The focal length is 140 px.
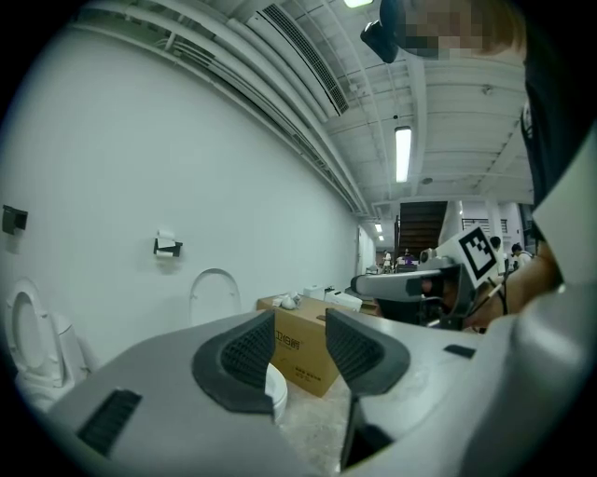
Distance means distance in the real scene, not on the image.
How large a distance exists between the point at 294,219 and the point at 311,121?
1.17 metres

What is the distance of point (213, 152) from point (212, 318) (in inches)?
48.39

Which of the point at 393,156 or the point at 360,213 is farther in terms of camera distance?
the point at 360,213

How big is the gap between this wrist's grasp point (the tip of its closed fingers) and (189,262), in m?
1.07

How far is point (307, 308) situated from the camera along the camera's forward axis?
4.031ft

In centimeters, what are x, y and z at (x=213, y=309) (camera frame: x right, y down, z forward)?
(-56.2, 45.1, 75.7)

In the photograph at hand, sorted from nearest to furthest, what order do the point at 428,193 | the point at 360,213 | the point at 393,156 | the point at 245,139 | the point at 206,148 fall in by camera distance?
the point at 206,148
the point at 245,139
the point at 393,156
the point at 428,193
the point at 360,213

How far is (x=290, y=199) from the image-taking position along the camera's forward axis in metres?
1.73

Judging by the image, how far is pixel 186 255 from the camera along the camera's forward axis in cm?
80.9

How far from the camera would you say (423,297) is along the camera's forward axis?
0.12 meters

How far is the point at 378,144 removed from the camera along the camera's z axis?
1785 millimetres

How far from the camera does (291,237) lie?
1.74 meters

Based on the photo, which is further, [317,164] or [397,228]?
[397,228]

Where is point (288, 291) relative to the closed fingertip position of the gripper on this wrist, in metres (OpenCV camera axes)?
(-0.166, 0.596, 1.580)

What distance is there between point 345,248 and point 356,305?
157.4 centimetres

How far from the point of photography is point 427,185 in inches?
93.41

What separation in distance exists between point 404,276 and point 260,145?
1.67 m

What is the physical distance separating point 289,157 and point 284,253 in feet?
4.11

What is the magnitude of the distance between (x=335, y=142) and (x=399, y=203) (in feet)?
8.07

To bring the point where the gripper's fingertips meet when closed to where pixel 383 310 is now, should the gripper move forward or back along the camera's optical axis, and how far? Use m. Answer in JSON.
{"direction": "forward", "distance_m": 0.057}

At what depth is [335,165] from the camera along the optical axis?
81.30 inches

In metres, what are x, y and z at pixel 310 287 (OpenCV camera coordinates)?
(0.119, 0.658, 1.855)

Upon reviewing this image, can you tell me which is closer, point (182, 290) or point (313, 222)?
point (182, 290)

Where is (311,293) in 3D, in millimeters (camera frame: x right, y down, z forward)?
(124, 707, 1741)

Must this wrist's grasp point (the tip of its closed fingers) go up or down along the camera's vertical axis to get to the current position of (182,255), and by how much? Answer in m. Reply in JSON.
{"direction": "down", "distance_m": 0.059}

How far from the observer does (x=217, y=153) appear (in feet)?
3.13

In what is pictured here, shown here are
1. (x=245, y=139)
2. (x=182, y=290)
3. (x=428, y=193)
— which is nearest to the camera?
(x=182, y=290)
